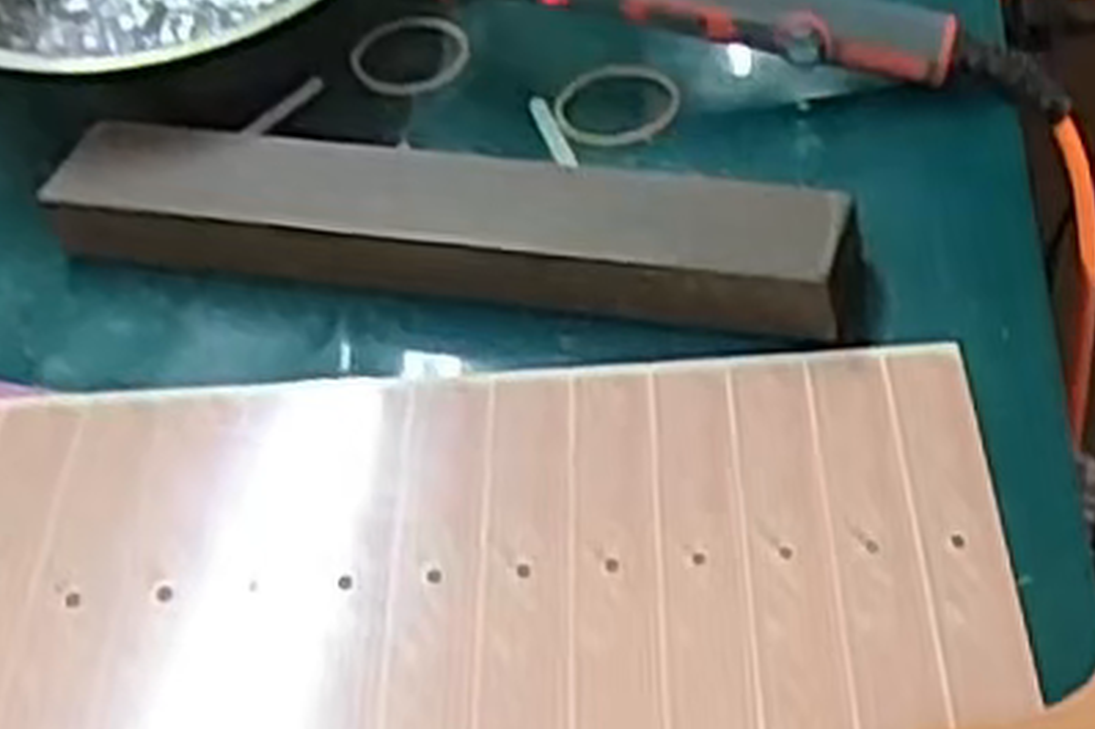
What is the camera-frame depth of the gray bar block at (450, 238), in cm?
40.0
